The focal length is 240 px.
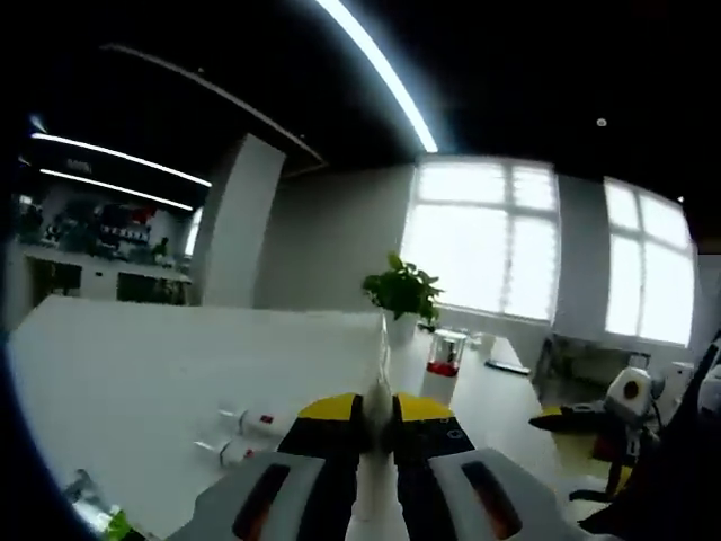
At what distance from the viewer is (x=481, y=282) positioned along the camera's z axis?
2245 millimetres

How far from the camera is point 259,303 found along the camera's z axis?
12.317ft

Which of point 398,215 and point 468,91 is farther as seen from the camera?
point 398,215

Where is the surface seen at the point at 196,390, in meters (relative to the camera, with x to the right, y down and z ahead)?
(-0.270, 0.165, 0.269)

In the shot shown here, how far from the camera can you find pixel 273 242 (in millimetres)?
3787

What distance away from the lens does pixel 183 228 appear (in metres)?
4.247

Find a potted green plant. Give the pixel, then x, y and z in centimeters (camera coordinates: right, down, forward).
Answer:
[399,295], at (11.8, 5.1, 100.0)

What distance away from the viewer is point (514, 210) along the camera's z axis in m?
2.135

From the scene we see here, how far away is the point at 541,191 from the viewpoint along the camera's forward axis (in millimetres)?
1985

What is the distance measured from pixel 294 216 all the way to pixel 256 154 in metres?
1.254

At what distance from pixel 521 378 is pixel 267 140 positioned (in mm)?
3683

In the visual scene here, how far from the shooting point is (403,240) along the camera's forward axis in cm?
267.1

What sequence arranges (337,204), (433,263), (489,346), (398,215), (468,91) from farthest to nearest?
(337,204) > (398,215) > (433,263) > (468,91) > (489,346)

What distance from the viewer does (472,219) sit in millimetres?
2342

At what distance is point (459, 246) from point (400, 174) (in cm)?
120.8

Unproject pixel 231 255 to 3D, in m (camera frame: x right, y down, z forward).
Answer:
(-1.718, -0.349, 2.566)

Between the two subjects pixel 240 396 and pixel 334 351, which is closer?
pixel 240 396

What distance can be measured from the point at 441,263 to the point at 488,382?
78.62 inches
